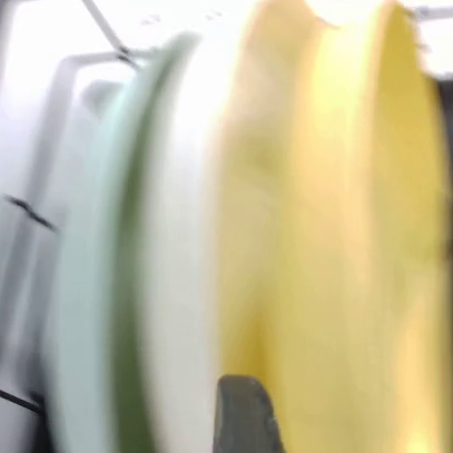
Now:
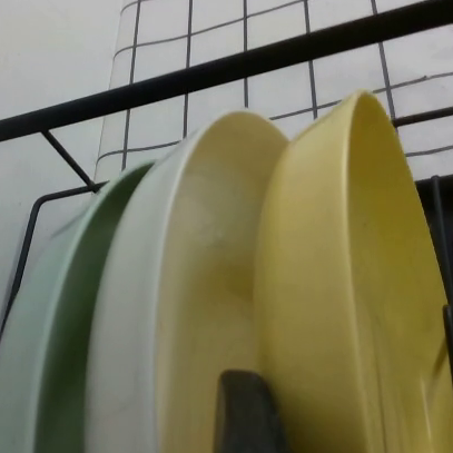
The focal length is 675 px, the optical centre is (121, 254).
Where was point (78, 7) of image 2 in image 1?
out of view
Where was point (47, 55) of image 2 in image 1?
out of view
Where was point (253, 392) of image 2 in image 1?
on the gripper
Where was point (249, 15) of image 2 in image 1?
out of view
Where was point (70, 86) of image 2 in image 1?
out of view
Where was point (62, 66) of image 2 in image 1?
out of view
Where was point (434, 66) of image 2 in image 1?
out of view
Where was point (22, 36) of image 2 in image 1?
out of view
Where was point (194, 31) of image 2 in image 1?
out of view
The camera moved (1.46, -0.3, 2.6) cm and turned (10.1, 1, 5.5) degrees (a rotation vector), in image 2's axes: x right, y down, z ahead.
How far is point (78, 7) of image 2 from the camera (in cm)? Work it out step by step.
Same point in image 1: out of view, so can't triangulate
Estimated depth ≈ 51.9 cm
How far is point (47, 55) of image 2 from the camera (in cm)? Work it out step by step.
Same point in image 1: out of view, so can't triangulate
Estimated depth ≈ 46.0 cm
